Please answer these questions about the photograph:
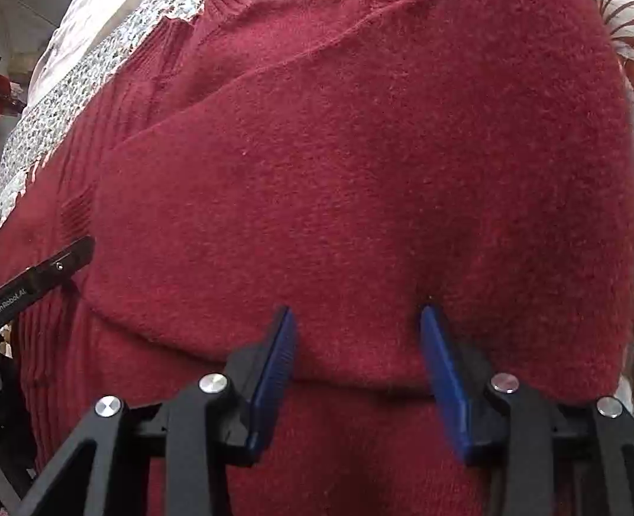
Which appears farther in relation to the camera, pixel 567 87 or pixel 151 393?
pixel 151 393

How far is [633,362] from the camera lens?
0.237ft

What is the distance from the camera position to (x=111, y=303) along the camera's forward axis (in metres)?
0.188

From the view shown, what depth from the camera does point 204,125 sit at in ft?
0.583

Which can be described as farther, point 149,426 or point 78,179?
point 78,179

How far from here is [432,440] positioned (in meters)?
0.097

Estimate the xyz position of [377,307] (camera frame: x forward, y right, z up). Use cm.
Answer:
(11.6, 1.9, -1.6)

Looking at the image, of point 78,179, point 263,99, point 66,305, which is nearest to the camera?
point 263,99

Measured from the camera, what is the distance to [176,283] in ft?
0.545

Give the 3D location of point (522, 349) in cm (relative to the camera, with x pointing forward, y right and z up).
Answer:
(8.8, 5.6, -2.7)

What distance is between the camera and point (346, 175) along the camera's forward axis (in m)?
0.126

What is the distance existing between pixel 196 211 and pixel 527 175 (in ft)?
0.462

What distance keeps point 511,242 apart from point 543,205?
0.013 metres

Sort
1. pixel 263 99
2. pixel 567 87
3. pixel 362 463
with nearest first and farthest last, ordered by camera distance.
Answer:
pixel 567 87 → pixel 362 463 → pixel 263 99

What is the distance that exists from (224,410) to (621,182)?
11.4cm

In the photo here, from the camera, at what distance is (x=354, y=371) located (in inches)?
4.51

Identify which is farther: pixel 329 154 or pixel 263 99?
pixel 263 99

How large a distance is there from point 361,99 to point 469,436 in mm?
119

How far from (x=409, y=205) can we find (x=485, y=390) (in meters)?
0.062

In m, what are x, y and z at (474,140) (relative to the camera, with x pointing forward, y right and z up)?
(0.097, 0.046, 0.035)

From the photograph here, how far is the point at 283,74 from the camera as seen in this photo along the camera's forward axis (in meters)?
0.158

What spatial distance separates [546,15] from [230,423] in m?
0.136

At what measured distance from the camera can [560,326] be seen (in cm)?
8.0
